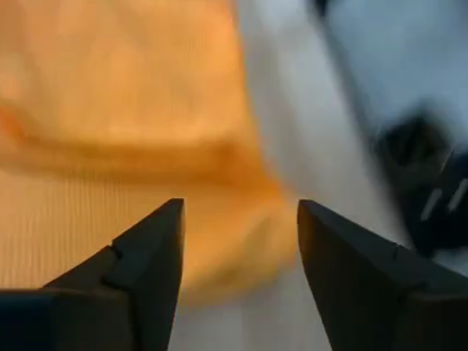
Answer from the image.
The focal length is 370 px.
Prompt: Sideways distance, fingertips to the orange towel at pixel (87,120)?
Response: Left: 6.3 cm

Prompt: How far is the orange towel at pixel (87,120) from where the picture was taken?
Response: Approximately 16.0 cm

